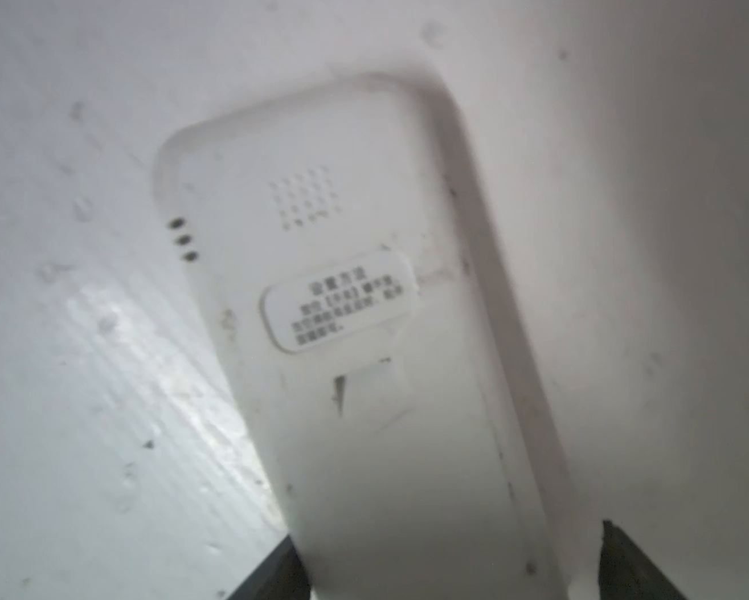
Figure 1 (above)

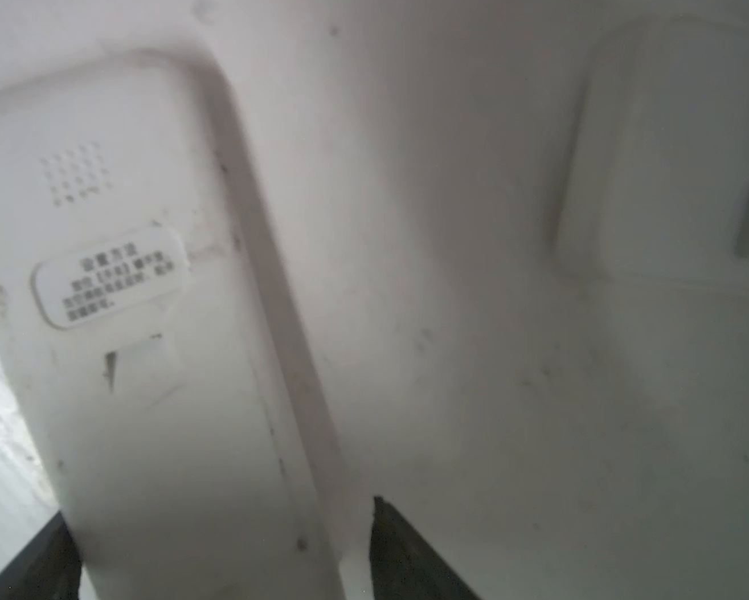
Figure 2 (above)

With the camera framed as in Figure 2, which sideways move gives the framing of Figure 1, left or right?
left
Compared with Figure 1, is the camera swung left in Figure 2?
no
